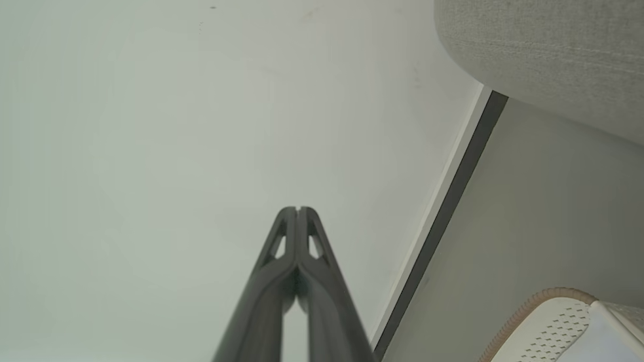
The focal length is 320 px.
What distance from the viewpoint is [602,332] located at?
0.40 m

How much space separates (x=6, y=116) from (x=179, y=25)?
0.37m

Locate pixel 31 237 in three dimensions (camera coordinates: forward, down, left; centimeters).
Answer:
(65.2, 12.5, 64.4)

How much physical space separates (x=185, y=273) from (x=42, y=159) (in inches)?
15.11

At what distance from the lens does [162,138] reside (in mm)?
606

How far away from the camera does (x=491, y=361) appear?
44.7cm

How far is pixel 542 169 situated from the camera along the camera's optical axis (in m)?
0.58

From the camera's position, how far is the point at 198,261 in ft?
2.45

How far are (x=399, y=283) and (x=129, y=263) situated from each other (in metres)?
0.68

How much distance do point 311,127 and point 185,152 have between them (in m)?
0.26

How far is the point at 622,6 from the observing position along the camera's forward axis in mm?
162

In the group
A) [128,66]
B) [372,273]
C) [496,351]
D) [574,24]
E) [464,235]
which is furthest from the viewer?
[372,273]

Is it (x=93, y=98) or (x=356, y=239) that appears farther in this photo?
(x=356, y=239)

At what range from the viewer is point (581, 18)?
187 mm

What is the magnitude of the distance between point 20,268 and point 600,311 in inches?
41.20

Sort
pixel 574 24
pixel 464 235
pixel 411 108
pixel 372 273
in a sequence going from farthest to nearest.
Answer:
pixel 372 273
pixel 464 235
pixel 411 108
pixel 574 24

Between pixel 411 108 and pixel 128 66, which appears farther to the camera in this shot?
pixel 411 108

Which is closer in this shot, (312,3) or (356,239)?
(312,3)

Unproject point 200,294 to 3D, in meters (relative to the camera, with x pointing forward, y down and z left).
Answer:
(0.796, 0.293, 0.312)

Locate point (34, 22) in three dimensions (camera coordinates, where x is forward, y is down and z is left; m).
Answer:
(0.486, -0.258, 0.465)

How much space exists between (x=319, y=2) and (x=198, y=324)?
2.694ft

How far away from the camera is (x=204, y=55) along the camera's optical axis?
55.4 centimetres

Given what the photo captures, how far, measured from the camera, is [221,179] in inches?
26.10
